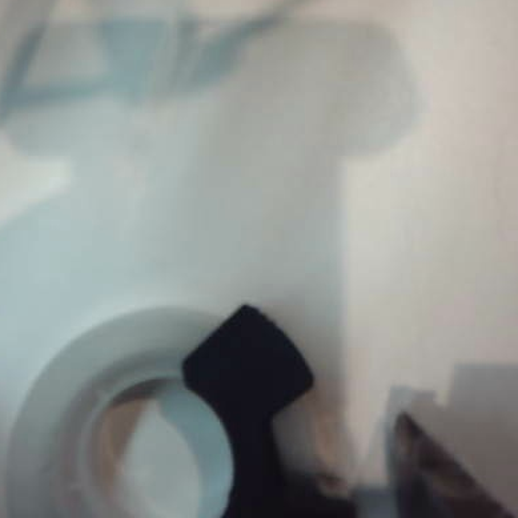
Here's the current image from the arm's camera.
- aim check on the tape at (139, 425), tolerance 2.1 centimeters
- Yes.
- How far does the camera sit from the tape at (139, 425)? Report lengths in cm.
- Approx. 11.0 centimeters.
